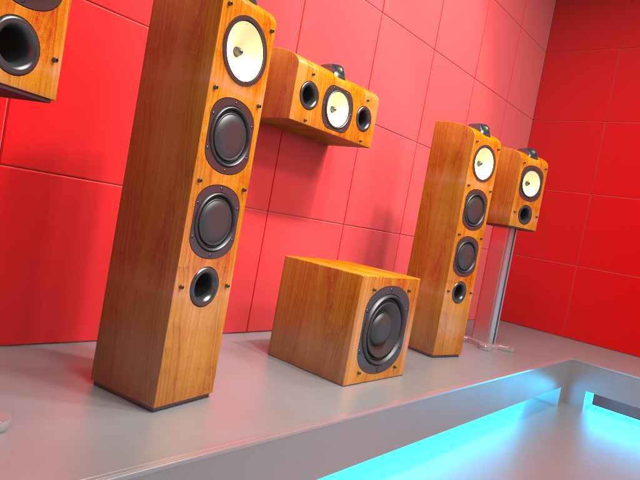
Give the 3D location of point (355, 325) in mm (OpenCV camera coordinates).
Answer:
(114, 269, 1751)

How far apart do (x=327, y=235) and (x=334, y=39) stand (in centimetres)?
85

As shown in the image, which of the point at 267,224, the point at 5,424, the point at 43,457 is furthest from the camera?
the point at 267,224

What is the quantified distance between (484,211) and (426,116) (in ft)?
2.51

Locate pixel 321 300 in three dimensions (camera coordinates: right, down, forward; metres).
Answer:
(0.01, 0.20, 1.84)

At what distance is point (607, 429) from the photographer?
8.81 feet

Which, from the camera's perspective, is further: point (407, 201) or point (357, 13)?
point (407, 201)

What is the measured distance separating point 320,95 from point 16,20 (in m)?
1.20

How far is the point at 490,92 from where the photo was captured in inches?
138

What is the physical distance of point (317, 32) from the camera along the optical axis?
2277mm

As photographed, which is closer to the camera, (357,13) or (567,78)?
(357,13)

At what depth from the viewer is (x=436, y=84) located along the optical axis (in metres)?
3.02

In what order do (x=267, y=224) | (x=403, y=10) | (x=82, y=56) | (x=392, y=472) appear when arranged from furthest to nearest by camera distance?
(x=403, y=10) > (x=267, y=224) > (x=392, y=472) > (x=82, y=56)

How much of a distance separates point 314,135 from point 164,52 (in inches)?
37.4

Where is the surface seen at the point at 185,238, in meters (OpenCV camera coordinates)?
(-0.31, 0.00, 1.27)

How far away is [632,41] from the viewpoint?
3706 mm

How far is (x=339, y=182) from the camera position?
8.32 feet

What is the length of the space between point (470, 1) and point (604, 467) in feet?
8.07

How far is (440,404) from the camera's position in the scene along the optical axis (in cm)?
189

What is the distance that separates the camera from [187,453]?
111 centimetres

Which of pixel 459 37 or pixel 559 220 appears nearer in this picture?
pixel 459 37

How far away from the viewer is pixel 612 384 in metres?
2.90

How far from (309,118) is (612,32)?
2898 millimetres
